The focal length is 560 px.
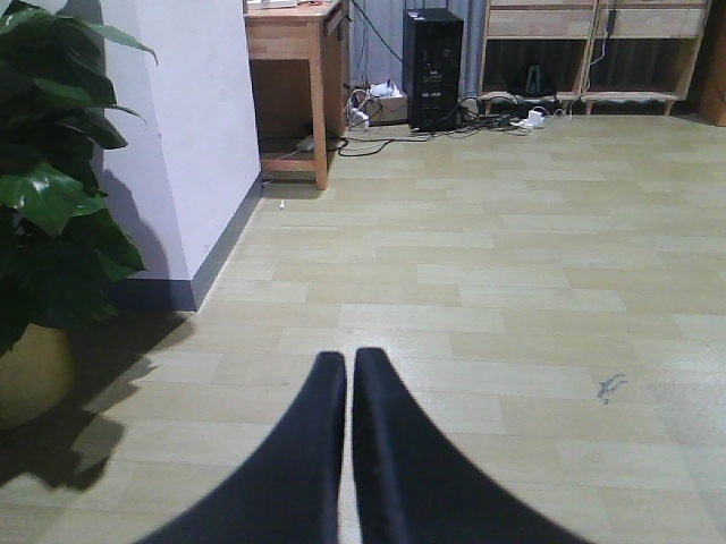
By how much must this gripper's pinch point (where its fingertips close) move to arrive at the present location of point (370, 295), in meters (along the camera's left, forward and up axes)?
(-0.060, 1.634, -0.112)

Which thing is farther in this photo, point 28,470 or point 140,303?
point 140,303

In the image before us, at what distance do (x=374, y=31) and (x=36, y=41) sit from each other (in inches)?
105.48

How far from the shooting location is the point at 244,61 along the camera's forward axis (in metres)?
2.149

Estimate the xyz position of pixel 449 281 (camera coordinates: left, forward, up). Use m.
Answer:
(-0.319, 1.820, -0.103)

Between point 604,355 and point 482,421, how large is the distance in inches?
16.86

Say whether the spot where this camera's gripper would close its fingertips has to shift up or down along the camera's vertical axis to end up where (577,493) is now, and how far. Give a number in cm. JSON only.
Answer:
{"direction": "down", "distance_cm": 45.3}

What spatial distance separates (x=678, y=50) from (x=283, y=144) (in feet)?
7.850

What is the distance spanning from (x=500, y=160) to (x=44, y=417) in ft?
7.341

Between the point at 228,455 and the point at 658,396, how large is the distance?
1.014m

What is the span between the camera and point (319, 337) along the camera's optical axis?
1578 millimetres

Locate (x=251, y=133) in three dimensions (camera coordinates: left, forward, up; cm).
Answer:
(40.4, 226.9, 47.3)

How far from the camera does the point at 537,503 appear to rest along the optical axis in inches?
43.47

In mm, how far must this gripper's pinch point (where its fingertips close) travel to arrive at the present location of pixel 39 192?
935

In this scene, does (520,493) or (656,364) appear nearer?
(520,493)

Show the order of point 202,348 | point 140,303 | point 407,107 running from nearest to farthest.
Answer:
point 202,348, point 140,303, point 407,107

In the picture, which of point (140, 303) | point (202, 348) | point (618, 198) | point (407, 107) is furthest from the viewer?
point (407, 107)

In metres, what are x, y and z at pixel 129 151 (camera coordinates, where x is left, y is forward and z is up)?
(0.571, 1.456, 0.255)

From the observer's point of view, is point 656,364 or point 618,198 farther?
point 618,198

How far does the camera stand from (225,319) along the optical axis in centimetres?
166.9

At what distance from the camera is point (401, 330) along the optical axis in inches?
62.80

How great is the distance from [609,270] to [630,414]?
0.670m

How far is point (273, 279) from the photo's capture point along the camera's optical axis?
1.851 meters

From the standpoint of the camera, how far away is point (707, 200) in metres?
2.336

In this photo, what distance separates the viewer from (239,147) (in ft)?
6.917

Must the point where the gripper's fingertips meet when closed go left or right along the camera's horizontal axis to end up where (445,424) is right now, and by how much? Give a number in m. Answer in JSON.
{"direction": "right", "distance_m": 0.214}

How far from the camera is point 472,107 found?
3.567 meters
